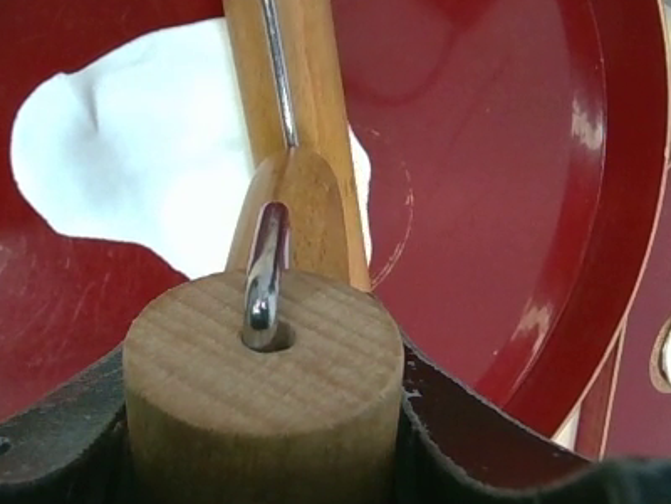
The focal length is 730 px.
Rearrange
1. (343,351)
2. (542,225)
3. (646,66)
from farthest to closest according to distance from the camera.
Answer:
1. (542,225)
2. (646,66)
3. (343,351)

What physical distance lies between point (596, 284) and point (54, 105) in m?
0.250

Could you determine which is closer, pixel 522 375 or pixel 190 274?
pixel 190 274

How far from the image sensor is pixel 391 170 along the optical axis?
0.268 m

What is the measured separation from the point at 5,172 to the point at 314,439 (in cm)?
15.8

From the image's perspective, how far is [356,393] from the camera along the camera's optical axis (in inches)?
3.08

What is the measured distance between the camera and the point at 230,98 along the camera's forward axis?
22.3cm

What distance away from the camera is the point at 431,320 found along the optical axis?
30.5 centimetres

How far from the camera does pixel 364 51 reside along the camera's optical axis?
247 millimetres

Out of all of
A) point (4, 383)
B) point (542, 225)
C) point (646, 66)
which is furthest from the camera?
point (542, 225)

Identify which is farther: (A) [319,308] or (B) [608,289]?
(B) [608,289]

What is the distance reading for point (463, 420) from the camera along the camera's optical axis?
8.6 centimetres

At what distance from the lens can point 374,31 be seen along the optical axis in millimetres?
247

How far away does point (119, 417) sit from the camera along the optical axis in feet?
0.277

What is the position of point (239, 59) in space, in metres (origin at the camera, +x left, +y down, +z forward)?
(0.029, -0.058, 0.214)

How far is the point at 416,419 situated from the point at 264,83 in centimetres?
14.6

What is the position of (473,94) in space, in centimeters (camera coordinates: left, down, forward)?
(-5.3, -6.0, 27.9)

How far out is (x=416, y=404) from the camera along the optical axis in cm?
9.1

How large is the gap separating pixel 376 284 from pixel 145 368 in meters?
0.204

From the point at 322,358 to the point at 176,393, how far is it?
0.66 inches

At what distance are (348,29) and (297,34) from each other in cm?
3.7

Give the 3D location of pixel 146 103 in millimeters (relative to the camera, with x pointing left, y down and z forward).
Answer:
(56, -44, 210)

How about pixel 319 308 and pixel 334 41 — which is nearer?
pixel 319 308
